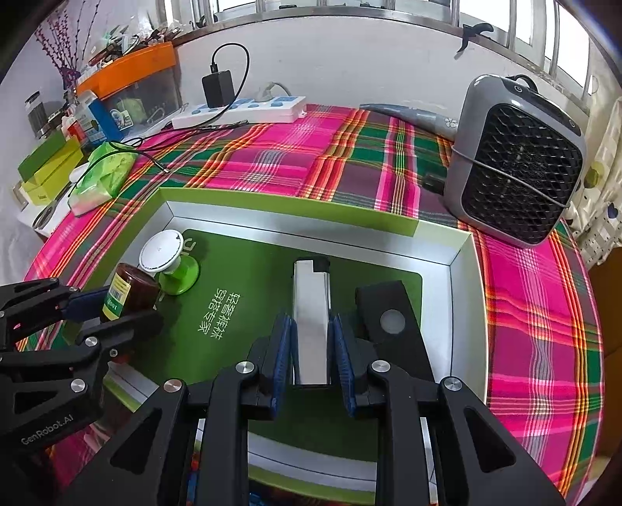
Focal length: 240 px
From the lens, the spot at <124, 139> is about 40.6 cm away.
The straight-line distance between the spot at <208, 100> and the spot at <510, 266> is 48.2 cm.
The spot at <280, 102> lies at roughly 31.0 cm from the camera.
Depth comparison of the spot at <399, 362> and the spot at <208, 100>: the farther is the spot at <208, 100>.
